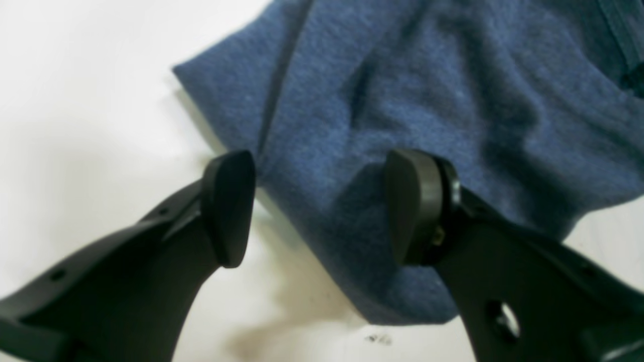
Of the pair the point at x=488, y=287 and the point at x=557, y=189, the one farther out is the point at x=557, y=189.
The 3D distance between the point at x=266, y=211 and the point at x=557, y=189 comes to 151 millimeters.
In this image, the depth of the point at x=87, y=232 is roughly 154 millimeters.
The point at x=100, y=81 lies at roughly 147 millimeters from the camera.
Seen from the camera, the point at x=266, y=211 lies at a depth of 158 millimeters.
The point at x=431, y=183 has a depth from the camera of 77 millimeters.
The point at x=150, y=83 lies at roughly 145 millimeters from the camera.
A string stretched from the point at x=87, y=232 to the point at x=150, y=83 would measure 92 millimeters.
